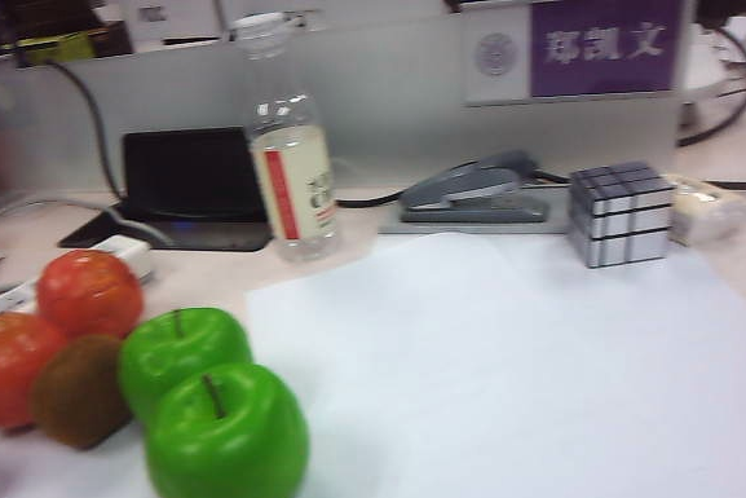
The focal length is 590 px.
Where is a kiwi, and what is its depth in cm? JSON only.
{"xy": [79, 408], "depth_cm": 35.9}
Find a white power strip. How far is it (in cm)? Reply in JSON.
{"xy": [133, 251], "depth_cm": 53.8}
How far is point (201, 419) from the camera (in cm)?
28.0
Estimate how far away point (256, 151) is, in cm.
49.3
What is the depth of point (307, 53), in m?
0.597
